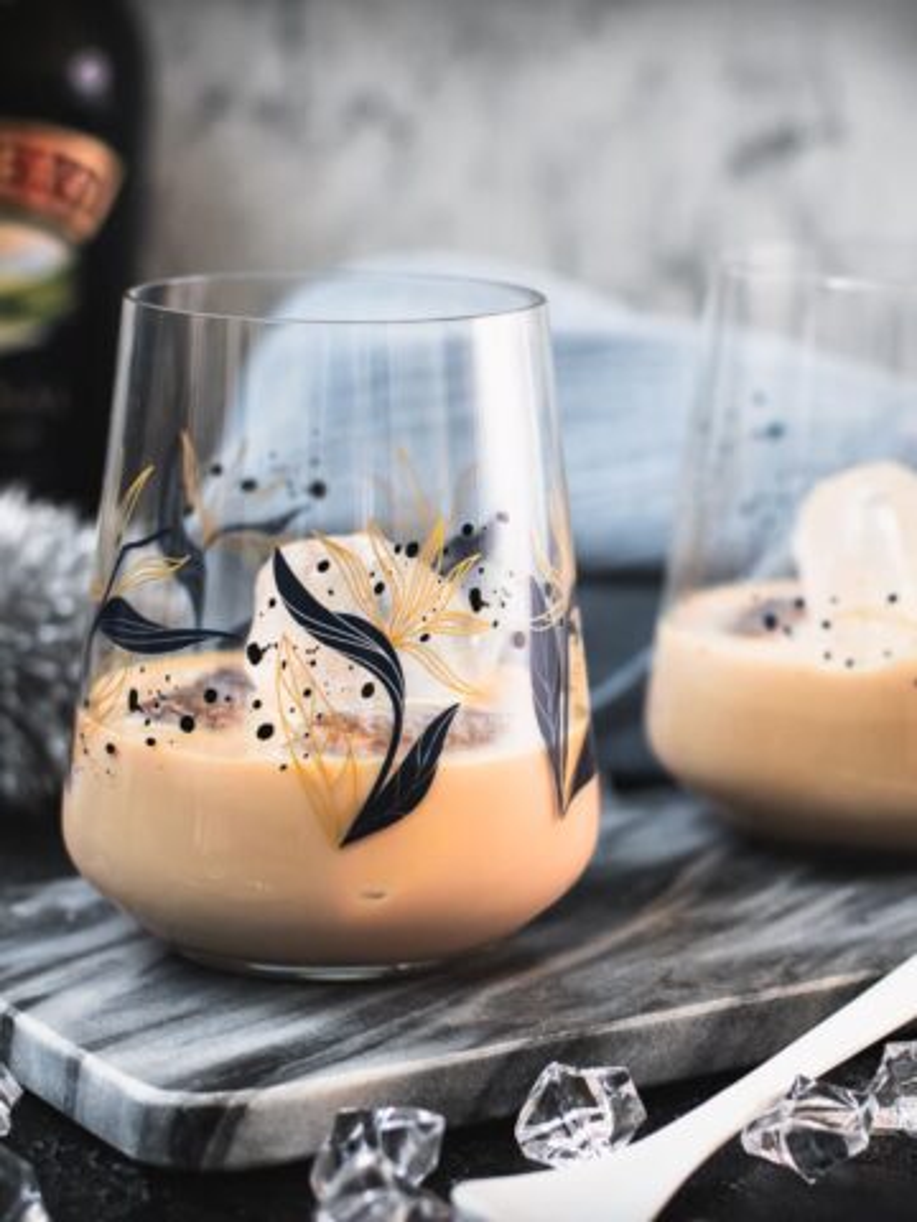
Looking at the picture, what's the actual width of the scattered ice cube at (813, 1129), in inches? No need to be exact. Approximately 1 in.
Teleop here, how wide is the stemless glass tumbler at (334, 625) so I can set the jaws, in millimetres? It's about 85 mm across.
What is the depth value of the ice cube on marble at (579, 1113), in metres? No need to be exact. I'd estimate 0.59 m.
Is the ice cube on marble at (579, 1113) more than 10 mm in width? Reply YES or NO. YES
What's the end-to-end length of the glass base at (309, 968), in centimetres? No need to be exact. That's around 5 cm.
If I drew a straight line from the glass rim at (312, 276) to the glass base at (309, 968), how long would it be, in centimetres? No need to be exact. That's roughly 13 cm.
